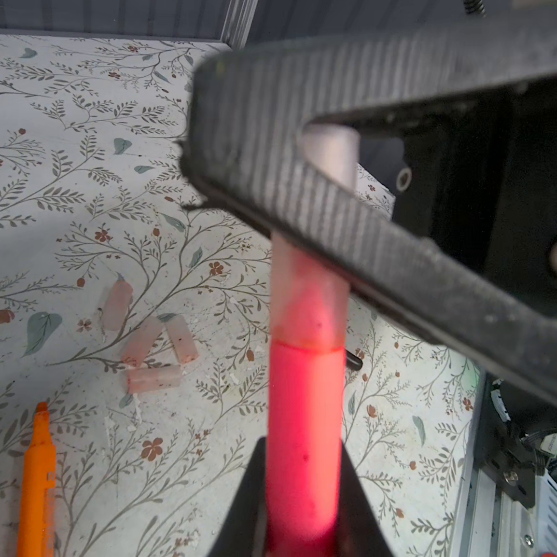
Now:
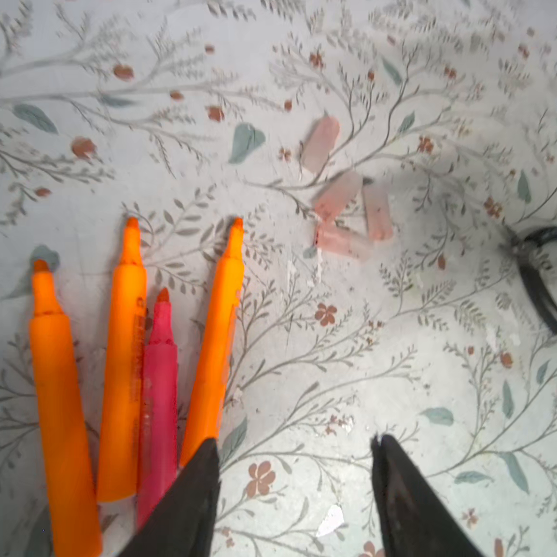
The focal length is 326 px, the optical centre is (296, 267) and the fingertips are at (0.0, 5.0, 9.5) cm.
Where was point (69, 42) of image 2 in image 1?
out of view
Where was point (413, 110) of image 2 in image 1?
[200, 246]
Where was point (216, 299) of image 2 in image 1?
[27, 492]
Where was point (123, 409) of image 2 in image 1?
out of view
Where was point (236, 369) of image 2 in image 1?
[64, 548]
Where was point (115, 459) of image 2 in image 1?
out of view
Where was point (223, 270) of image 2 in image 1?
[30, 460]
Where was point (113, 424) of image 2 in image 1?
out of view
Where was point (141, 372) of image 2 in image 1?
out of view
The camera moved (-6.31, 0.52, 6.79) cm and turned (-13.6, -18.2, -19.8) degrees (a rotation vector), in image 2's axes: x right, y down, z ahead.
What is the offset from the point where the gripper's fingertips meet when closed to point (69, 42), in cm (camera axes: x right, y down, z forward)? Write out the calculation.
Match in image 1: out of view, so can't triangulate
Estimated depth ≈ 18.3 cm
Right of the camera ≈ -12.8 cm
Down from the camera ≈ -11.9 cm
From the fingertips = (right, down, depth) − fingertips = (-12.8, -11.9, 18.3) − (0.0, 5.0, 9.5) = (-12.8, -16.9, 8.8) cm
Would the fingertips close on that exact spot? no
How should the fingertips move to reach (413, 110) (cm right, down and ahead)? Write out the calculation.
Match in image 1: (200, 246)
Lens distortion: small
Corrected for the turn = (200, 246) rotated by (13.6, 18.2, 19.8) degrees = (329, 154)
Parallax in x = 329 − 413 = -84 px
Pixels from centre = 329 − 296 = 33 px
Depth = (focal length × move right − pixels from centre × move ahead) / parallax = (326 × (-6.31) − 33 × 6.79) / (-84) = (-2057.06 − 224.07) / (-84) = -2281.13 / (-84) = 27.2 cm
Right of the camera ≈ 9.8 cm
Down from the camera ≈ -12.3 cm
From the fingertips = (right, down, depth) − fingertips = (9.8, -12.3, 27.2) − (0.0, 5.0, 9.5) = (9.8, -17.3, 17.7) cm
Would the fingertips close on that exact spot? no
